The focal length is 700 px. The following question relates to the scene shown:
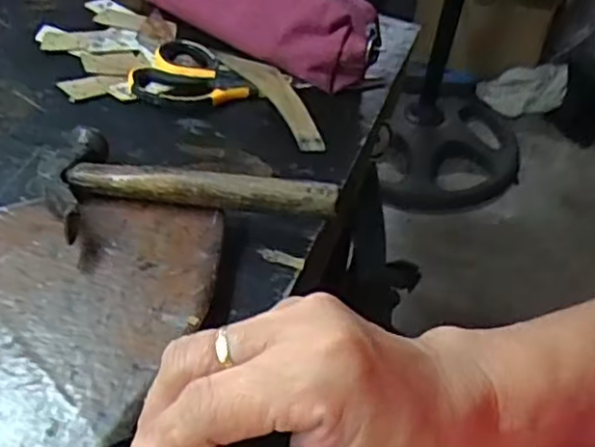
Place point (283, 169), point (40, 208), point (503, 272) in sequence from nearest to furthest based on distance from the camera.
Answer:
point (40, 208), point (283, 169), point (503, 272)

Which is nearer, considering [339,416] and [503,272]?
[339,416]

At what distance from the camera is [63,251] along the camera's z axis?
16.20 inches

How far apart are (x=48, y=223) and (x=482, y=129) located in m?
1.415

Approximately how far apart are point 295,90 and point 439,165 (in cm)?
110.1

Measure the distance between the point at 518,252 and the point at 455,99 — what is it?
18.46 inches

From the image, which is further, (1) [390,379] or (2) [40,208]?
(2) [40,208]

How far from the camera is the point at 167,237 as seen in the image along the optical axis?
0.425m

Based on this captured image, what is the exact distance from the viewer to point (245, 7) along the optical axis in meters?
0.597

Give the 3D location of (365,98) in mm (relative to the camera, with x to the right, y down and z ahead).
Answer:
(56, -101, 575)

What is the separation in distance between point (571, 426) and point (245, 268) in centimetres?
22.1

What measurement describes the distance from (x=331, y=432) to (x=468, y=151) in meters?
1.518

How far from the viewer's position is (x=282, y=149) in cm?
52.6

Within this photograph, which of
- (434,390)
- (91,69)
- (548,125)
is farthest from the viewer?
(548,125)

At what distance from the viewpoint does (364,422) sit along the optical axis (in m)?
0.215

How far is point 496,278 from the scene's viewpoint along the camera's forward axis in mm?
1441

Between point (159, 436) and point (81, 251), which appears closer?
point (159, 436)

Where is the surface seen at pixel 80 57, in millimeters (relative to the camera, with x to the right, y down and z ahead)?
(-182, -139, 591)

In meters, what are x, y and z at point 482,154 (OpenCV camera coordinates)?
(0.436, -0.161, 1.664)

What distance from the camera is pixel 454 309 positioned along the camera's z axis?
141.4cm

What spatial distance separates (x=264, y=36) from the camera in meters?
0.586

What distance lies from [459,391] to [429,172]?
1397 millimetres

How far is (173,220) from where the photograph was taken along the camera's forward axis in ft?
1.423
